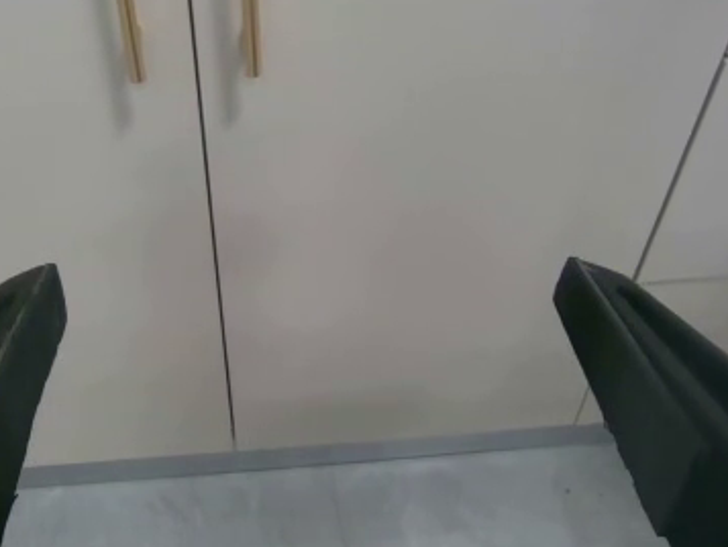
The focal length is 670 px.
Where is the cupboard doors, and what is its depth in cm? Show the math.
Pixel: (433, 182)
Endpoints: (215, 191), (663, 191)
Size in pixels = 663 − 215 = 448 px
Actual size ≈ 40.1 cm
Depth = focal length × actual size ÷ size in pixels = 670 × 40.1 ÷ 448 = 60.0 cm
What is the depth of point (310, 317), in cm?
65.6
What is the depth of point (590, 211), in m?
0.605
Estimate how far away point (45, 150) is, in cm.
51.6
